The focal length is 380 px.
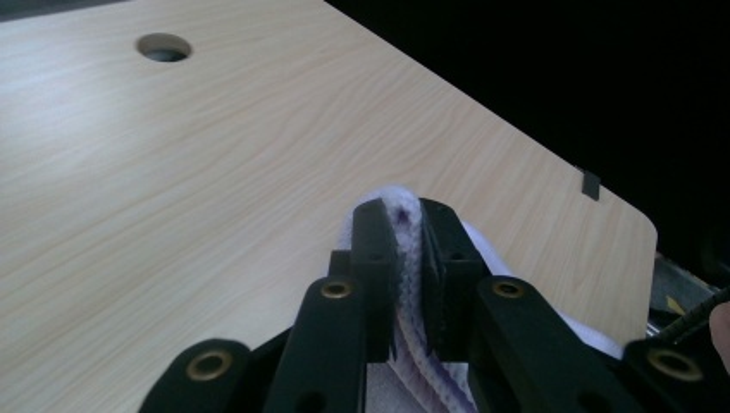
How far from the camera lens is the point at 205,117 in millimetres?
328

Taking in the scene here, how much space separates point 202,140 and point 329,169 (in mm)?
109

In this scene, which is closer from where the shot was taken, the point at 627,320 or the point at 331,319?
the point at 331,319

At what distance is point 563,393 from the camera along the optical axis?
0.05 metres

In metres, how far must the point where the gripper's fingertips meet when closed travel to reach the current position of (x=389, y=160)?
0.26

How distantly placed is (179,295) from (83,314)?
5.0cm

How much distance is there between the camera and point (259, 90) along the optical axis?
0.37 meters

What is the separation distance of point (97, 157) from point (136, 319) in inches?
5.24

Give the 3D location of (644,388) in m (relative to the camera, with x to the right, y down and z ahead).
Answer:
(0.038, 0.025, 0.050)

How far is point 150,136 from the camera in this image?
0.30 m

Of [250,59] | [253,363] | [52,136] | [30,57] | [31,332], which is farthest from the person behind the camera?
[250,59]

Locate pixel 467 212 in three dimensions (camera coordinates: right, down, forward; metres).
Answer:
(0.096, 0.005, 0.351)

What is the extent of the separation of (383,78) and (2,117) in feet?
1.14

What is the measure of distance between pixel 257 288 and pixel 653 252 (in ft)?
1.34

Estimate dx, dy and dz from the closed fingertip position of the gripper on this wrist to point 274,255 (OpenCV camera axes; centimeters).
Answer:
(-7.4, 2.7, 15.3)

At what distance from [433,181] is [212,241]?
0.21 metres

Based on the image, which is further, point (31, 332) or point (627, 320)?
point (627, 320)

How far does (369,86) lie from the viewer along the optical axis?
1.410 ft

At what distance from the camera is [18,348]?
193 millimetres

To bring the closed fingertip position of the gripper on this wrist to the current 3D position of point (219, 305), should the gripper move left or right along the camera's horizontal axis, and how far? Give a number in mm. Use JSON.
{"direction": "left", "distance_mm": 102}

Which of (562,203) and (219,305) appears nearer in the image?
(219,305)

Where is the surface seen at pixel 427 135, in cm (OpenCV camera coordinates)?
(6.8, -7.8, 40.6)

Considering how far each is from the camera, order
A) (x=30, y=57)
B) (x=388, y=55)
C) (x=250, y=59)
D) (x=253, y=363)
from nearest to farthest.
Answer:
(x=253, y=363)
(x=30, y=57)
(x=250, y=59)
(x=388, y=55)

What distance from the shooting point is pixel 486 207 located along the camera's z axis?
364 mm

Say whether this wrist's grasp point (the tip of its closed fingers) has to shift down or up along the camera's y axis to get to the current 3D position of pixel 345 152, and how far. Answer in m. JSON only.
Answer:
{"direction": "up", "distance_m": 0.059}

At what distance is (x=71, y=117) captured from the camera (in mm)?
287

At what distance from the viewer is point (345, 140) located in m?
0.36
